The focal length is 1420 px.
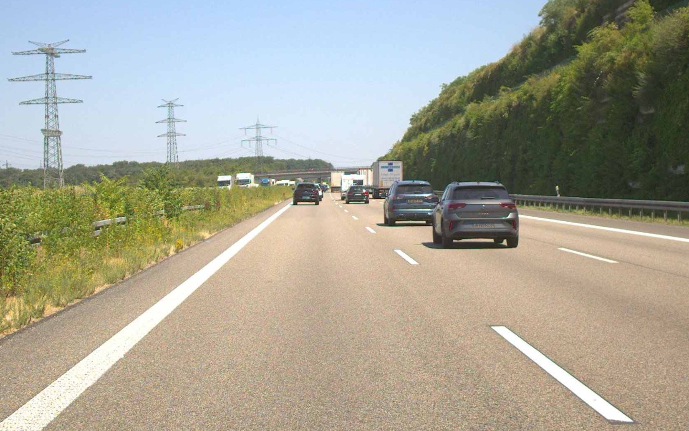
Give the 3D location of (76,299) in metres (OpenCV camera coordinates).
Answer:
(-3.34, 1.04, 17.63)

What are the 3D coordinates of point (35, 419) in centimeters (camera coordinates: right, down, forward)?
(-199, 130, 914)

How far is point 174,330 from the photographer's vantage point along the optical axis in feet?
47.9

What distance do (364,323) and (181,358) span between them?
141 inches

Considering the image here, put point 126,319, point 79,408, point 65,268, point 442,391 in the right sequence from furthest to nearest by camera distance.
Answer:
point 65,268
point 126,319
point 442,391
point 79,408

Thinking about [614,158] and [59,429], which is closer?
[59,429]

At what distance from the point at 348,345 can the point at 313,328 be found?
1.59 m

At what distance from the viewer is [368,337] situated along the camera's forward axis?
14.0m

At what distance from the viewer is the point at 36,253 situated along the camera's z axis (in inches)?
782

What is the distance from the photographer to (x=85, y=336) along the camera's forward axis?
14.1 metres

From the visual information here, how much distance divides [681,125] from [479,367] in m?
56.1

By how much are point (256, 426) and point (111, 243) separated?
61.4 feet

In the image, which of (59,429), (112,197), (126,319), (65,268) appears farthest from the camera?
(112,197)

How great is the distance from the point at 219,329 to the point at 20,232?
20.3 ft

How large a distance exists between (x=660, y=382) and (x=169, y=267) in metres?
15.5

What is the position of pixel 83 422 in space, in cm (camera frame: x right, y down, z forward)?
(-165, 130, 896)

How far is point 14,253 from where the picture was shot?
63.7 ft

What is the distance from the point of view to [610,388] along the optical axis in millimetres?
10559

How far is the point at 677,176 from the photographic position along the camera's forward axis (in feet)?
209

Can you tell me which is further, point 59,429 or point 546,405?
point 546,405

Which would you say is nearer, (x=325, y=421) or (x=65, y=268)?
(x=325, y=421)

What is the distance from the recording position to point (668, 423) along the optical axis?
905 centimetres

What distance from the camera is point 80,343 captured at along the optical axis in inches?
530
